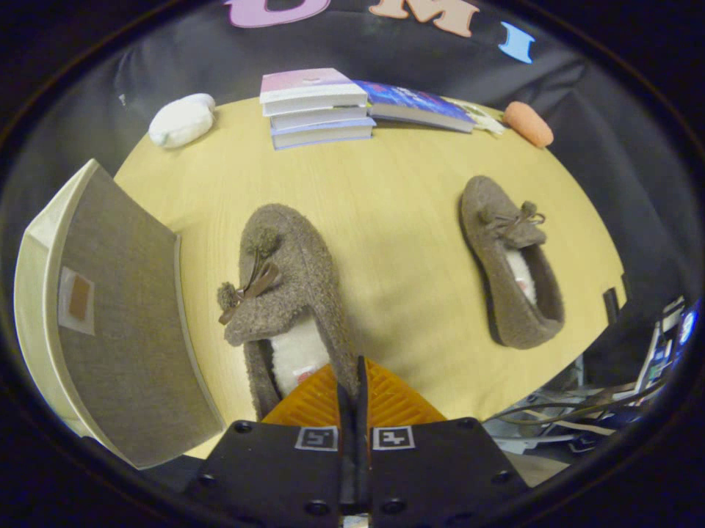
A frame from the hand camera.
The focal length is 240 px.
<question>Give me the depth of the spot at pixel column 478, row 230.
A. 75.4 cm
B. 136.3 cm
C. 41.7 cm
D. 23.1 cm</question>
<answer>D. 23.1 cm</answer>
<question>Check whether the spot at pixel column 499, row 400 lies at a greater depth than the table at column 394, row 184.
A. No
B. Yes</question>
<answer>A. No</answer>
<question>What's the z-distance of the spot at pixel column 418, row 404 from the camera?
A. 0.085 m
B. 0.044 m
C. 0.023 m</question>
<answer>A. 0.085 m</answer>
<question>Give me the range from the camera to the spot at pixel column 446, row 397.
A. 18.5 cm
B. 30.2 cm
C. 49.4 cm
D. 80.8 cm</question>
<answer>A. 18.5 cm</answer>
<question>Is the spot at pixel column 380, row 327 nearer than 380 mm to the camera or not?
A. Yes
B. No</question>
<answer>A. Yes</answer>
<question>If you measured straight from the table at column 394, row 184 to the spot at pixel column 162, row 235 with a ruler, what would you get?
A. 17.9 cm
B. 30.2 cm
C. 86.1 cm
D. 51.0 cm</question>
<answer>B. 30.2 cm</answer>
